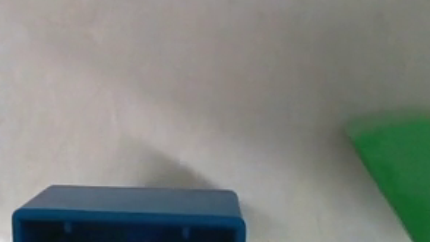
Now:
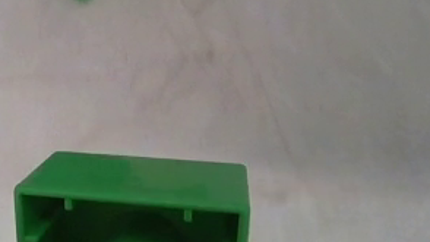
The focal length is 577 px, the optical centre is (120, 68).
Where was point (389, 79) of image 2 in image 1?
out of view
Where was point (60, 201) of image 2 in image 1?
on the gripper
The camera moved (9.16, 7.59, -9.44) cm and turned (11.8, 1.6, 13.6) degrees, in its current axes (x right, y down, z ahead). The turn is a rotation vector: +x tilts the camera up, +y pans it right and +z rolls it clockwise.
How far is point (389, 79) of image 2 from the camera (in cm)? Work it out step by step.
In image 1: out of view, so can't triangulate
Depth ~ 19.1 cm
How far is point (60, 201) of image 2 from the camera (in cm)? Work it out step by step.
In image 1: it moves with the camera, so can't triangulate
Depth ~ 8.6 cm
